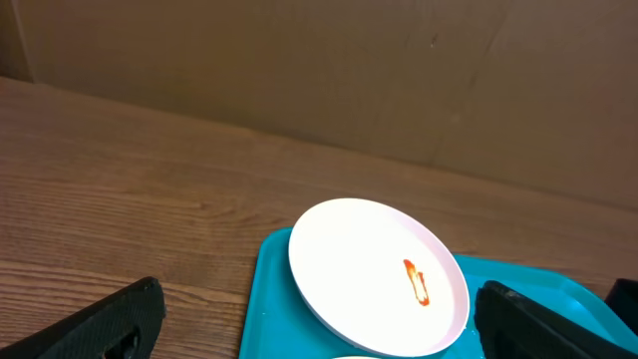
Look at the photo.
sideways move to the white plate at (355,238) ... Right by 1.6 inches
